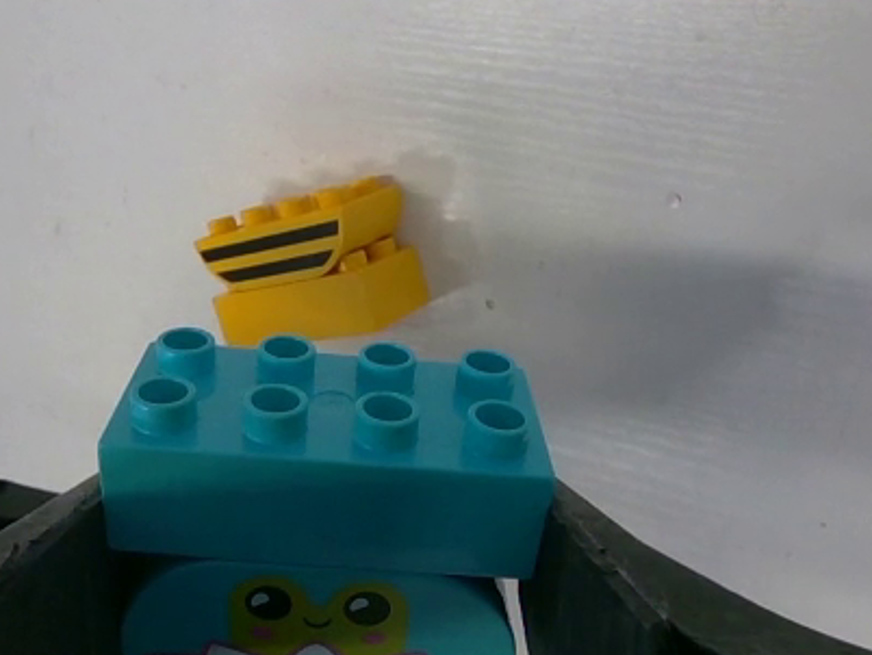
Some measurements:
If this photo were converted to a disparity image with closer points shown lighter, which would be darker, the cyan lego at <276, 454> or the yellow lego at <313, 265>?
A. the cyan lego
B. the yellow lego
B. the yellow lego
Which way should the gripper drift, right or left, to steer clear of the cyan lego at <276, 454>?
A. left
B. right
B. right
